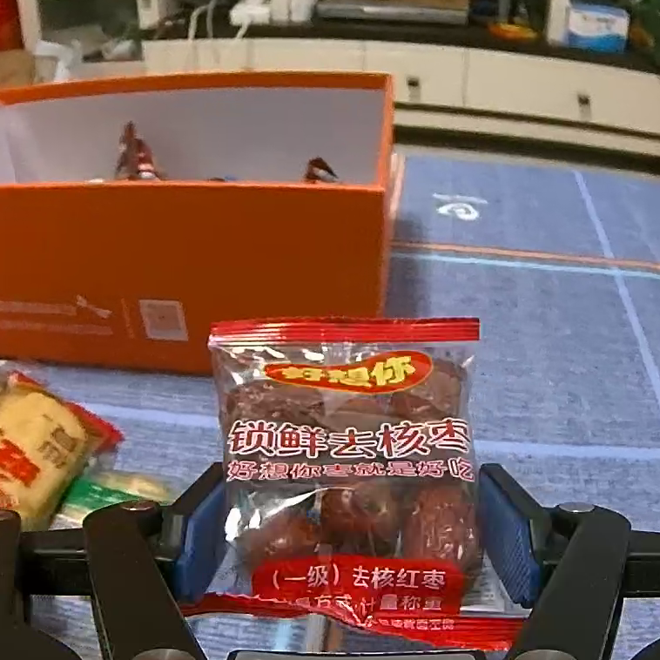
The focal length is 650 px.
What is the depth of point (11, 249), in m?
0.261
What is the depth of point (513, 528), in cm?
10.2
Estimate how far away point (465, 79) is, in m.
1.381
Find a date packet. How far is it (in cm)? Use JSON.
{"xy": [348, 466], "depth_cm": 12.5}
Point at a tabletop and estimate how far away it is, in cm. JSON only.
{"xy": [653, 389], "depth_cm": 29.8}
